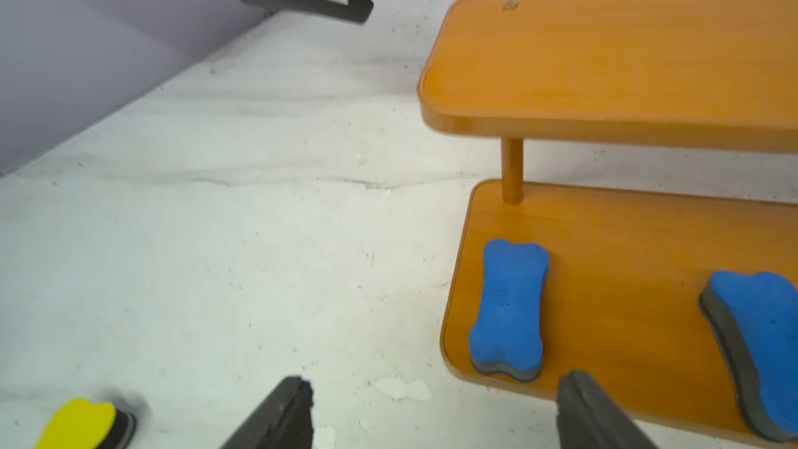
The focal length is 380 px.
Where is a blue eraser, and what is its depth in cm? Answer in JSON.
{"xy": [505, 337], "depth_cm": 19.7}
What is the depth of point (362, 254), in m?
0.280
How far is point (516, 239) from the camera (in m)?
0.259
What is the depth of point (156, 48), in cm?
57.2
